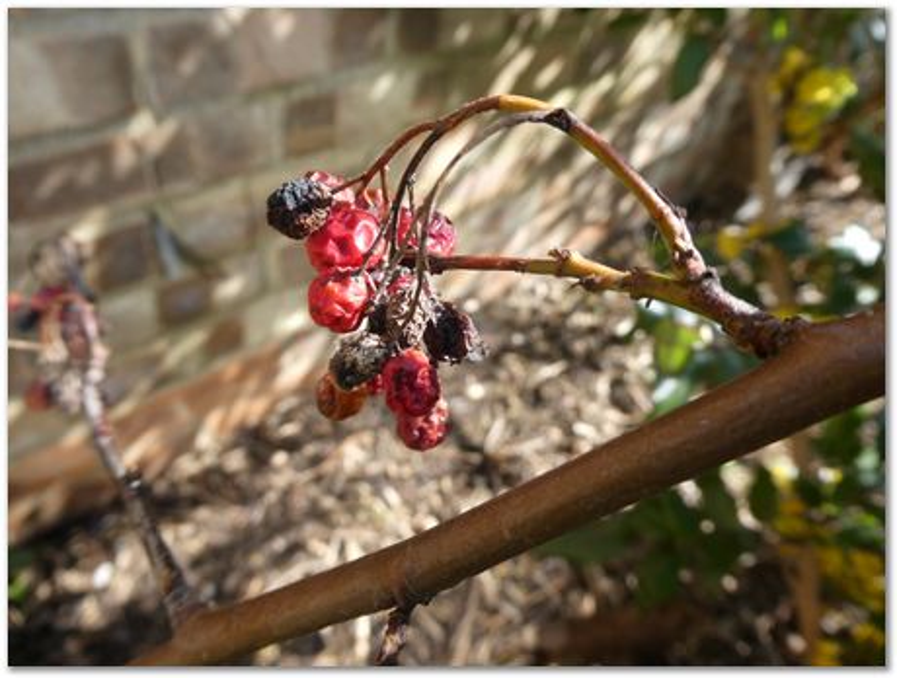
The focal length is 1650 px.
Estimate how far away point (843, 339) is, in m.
0.275
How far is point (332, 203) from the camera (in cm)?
31.4
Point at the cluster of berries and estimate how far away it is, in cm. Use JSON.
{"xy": [367, 318], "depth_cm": 30.8}
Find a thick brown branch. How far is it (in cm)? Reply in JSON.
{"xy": [564, 495], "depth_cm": 28.5}
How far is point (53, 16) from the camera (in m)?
0.460
